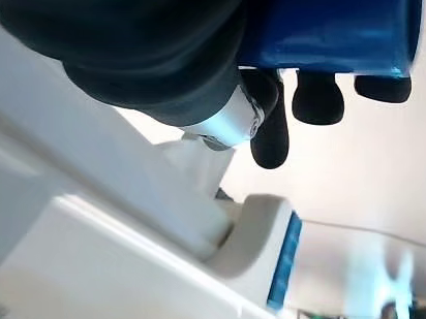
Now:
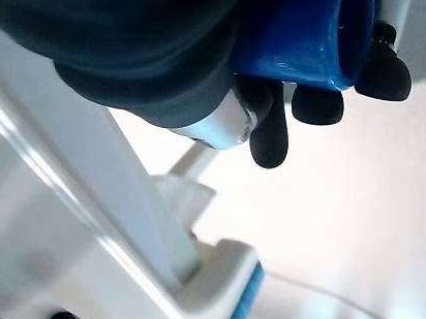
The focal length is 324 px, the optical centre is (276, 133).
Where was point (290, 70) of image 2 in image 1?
on the gripper
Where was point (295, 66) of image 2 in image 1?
on the gripper
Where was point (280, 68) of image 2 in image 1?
on the gripper
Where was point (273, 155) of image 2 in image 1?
on the gripper
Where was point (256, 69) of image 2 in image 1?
on the gripper
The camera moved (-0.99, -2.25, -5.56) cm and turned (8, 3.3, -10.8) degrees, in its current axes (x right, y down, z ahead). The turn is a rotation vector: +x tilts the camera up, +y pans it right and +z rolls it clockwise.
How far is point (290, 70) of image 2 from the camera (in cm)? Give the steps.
Match in image 1: it moves with the camera, so can't triangulate
Depth by eye ≈ 8.8 cm
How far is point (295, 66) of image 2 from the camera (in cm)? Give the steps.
Match in image 1: it moves with the camera, so can't triangulate
Depth by eye ≈ 8.7 cm
